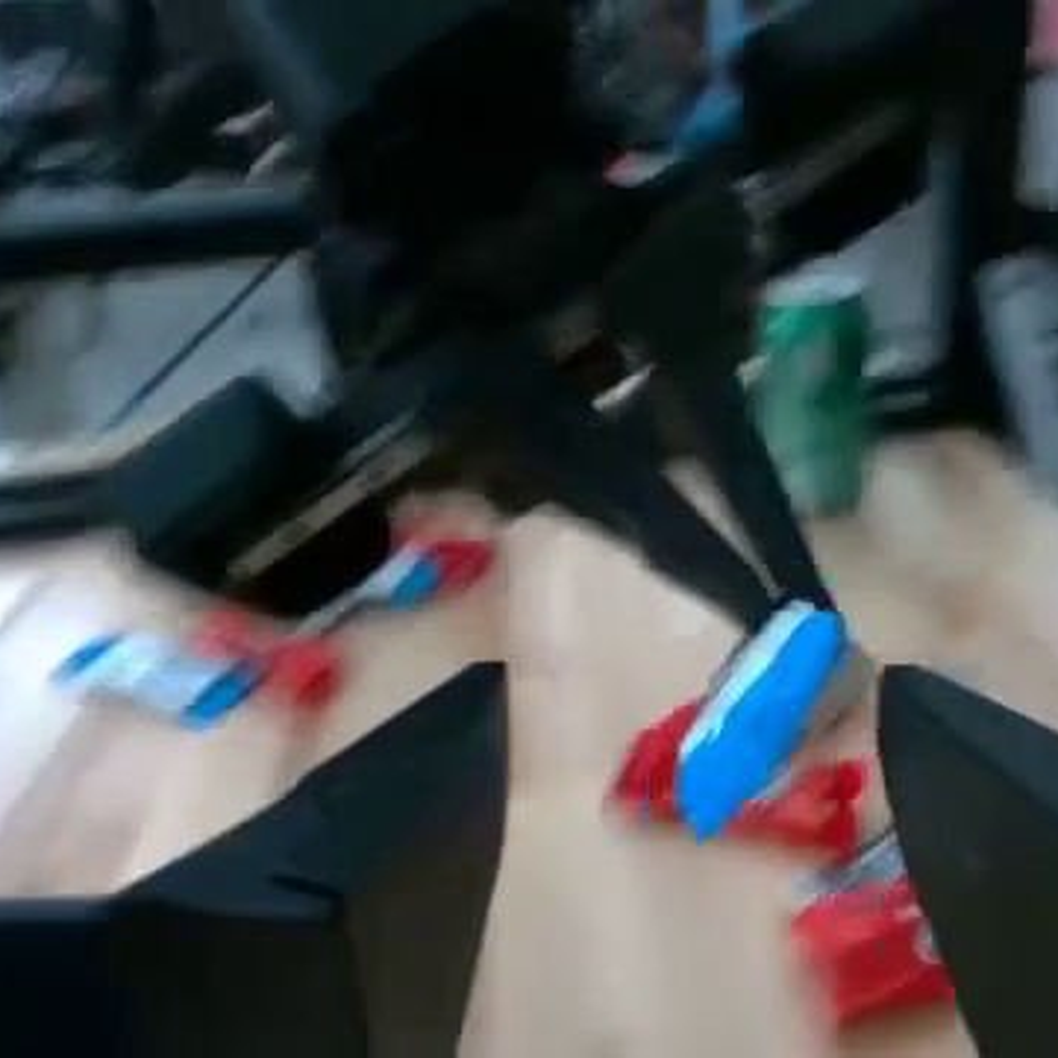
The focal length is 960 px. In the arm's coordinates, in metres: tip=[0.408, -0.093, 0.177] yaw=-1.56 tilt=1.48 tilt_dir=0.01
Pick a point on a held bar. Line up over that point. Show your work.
Held bar: pixel (765, 715)
Spot straight below the gripper: below the image
Gap right in the image ≈ 0.012 m
Gap up in the image ≈ 0.038 m
Image right, in the arm's axes = (cos(yaw), sin(yaw)) = (cos(-1.56), sin(-1.56)) = (0.011, -1.000)
Image up, in the arm's axes = (-sin(yaw), cos(yaw)) = (1.000, 0.011)
Move = gap right * image right + gap up * image up = 0.012 * (0.011, -1.000) + 0.038 * (1.000, 0.011) = (0.038, -0.012) m
New position = tip + move = (0.408, -0.093) + (0.038, -0.012) = (0.446, -0.105) m
Distance to move = sqrt(0.038^2 + (-0.012)^2) = 0.040 m
Already lined up (within 0.02 m)? 0.040 >= 0.02, so no
